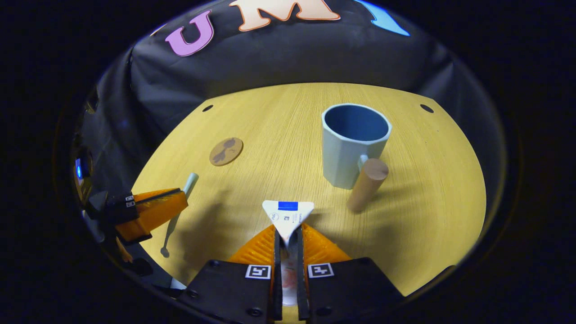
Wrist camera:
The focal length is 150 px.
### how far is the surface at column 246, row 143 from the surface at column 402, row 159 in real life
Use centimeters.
32.4 cm

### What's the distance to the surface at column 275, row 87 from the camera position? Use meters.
0.508 m

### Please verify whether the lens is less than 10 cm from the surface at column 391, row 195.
Nope

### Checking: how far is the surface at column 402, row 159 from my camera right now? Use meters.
0.204 m

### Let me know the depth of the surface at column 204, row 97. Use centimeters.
53.7 cm

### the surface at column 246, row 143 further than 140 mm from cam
Yep

